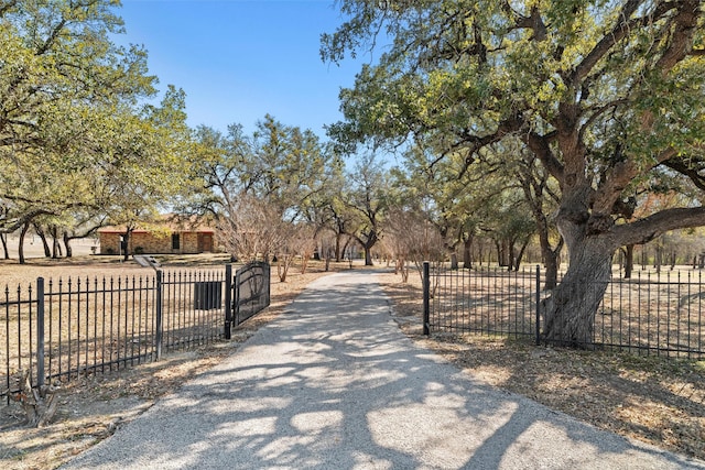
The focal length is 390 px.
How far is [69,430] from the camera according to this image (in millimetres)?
3732

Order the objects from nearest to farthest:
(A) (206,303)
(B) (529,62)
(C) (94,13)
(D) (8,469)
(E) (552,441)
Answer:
(D) (8,469), (E) (552,441), (B) (529,62), (A) (206,303), (C) (94,13)

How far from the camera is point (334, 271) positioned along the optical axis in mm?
30312

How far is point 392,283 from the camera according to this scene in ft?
66.8

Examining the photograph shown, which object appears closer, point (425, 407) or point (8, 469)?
point (8, 469)

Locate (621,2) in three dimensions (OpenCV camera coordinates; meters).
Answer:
(4.47, -3.86, 6.54)

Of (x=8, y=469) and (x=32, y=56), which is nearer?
(x=8, y=469)

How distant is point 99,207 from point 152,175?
19.3ft

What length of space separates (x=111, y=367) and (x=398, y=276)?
20020mm

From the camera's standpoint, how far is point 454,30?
8.00 m

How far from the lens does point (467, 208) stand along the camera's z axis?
17.2 metres

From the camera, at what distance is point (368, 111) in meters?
6.76

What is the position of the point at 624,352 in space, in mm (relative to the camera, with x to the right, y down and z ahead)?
(4904, 2129, 7121)

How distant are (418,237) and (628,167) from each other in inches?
337

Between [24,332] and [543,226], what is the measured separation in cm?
1750

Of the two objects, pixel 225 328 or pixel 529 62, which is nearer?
pixel 529 62

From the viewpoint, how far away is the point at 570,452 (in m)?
3.48

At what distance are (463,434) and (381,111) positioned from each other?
4.96 meters

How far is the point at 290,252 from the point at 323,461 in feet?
59.6

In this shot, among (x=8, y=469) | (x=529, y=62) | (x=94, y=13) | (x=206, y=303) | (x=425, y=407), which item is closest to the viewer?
(x=8, y=469)

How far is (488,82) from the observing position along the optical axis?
6.25 m

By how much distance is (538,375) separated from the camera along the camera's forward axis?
566 cm

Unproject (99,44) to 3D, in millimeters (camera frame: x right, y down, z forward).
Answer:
(-7127, -5373, 11117)
